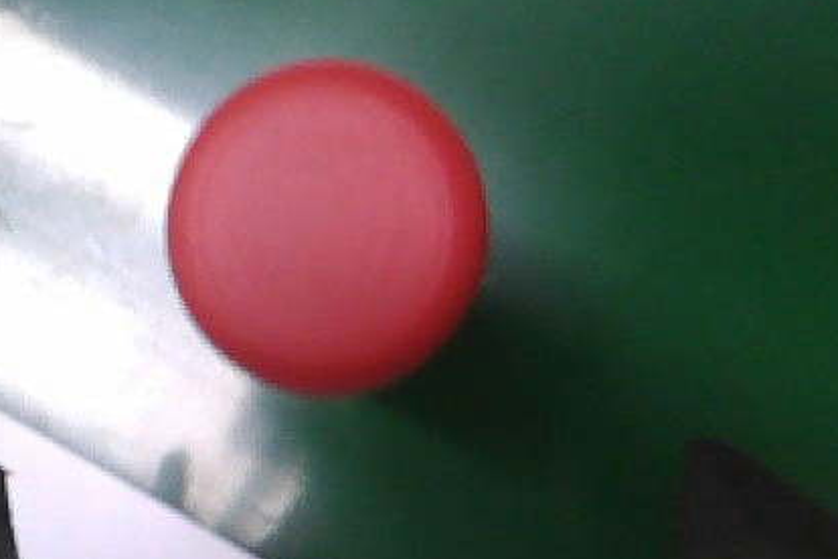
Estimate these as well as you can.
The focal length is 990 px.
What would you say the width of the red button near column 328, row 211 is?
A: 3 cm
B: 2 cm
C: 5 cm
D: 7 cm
A
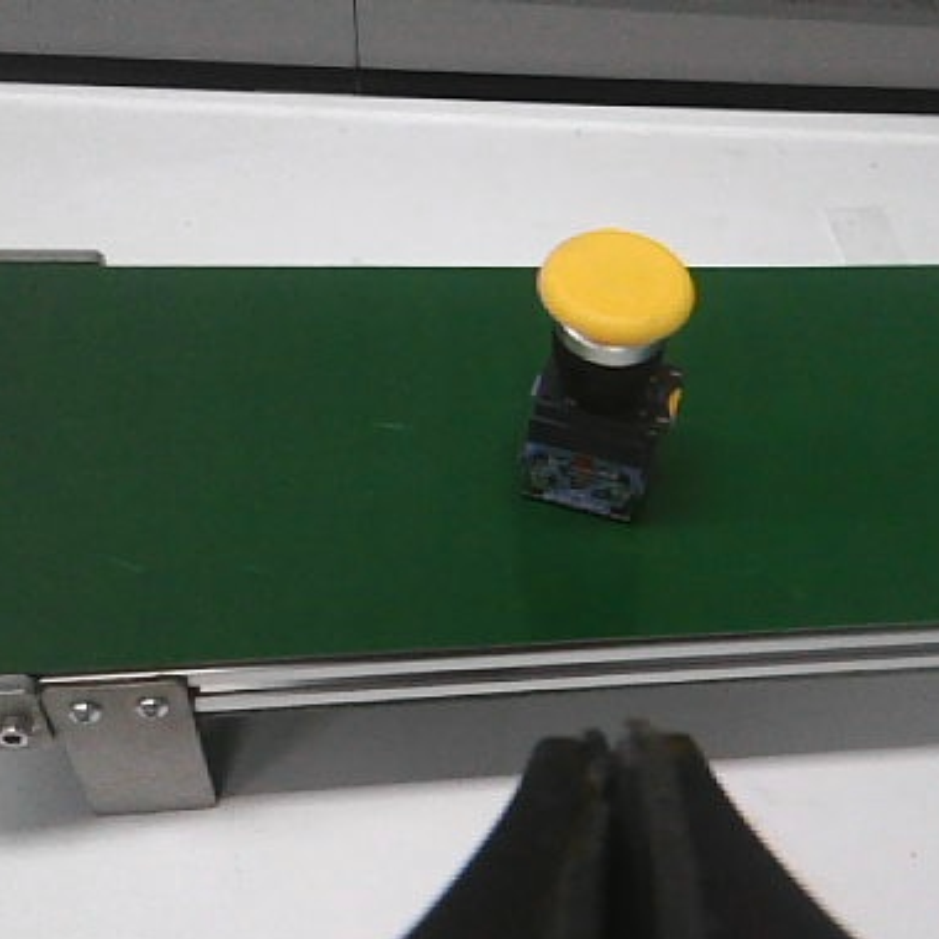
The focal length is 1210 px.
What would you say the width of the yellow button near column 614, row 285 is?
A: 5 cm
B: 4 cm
B
